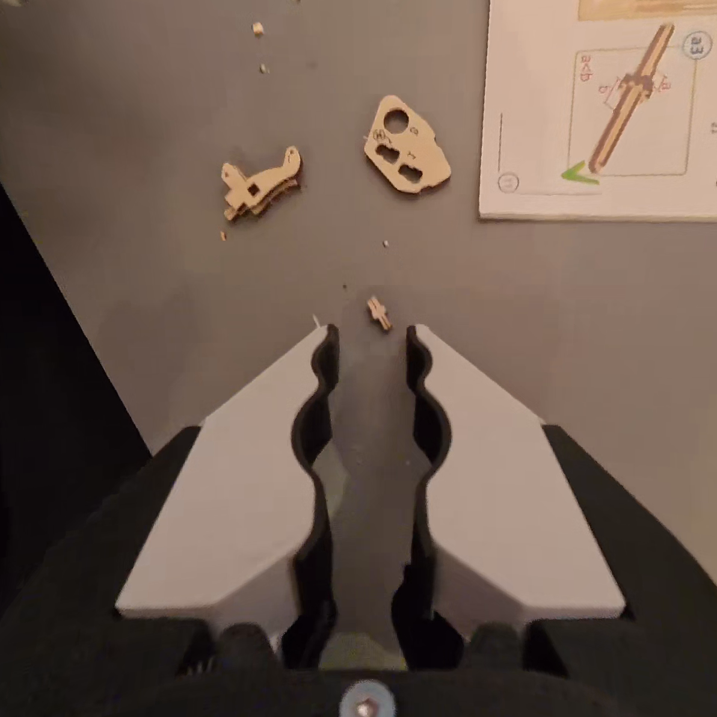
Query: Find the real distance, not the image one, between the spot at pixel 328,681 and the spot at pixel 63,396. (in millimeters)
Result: 166
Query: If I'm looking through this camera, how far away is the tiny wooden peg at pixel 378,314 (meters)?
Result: 0.156
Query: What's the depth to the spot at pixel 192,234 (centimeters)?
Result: 17.1
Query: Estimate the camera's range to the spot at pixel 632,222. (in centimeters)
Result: 14.7
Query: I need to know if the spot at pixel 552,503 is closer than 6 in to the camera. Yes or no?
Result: yes
